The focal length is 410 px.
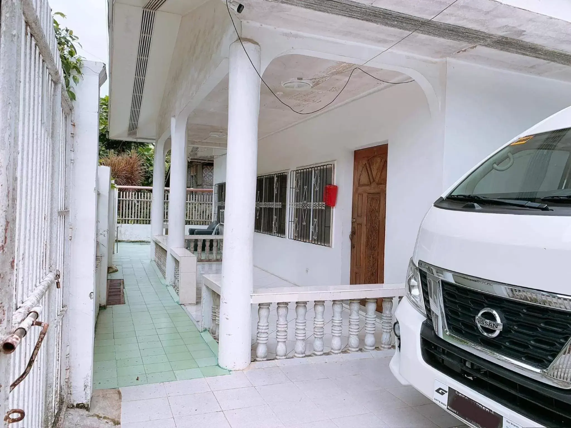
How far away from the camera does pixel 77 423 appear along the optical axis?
99.0 inches

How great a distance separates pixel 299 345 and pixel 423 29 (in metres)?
2.97

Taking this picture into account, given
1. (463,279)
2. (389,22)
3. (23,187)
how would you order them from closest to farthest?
(23,187), (463,279), (389,22)

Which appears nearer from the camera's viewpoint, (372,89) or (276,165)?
(372,89)

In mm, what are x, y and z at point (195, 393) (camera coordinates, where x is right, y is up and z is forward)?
(-678, -1344, 3076)

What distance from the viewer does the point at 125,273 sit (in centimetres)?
824

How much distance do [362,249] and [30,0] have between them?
4975 millimetres

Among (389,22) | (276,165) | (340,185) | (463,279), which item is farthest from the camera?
(276,165)

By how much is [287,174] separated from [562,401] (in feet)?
21.3

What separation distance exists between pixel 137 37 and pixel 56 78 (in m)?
5.31

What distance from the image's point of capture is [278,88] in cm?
563

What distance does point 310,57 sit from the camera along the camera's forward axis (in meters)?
4.42

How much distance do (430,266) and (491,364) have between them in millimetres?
559

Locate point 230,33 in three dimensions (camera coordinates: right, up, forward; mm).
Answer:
(-502, 1636, 3729)

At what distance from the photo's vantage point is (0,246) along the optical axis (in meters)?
1.11

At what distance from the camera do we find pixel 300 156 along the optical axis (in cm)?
739

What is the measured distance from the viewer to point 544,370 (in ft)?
5.46

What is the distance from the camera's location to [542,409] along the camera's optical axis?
1706mm

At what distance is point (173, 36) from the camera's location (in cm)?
696

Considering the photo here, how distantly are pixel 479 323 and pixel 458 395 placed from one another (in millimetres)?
383

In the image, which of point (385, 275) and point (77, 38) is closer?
point (77, 38)

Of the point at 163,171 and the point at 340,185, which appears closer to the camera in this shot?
the point at 340,185

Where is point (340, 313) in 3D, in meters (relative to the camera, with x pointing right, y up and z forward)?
(0.52, -0.94, 3.90)
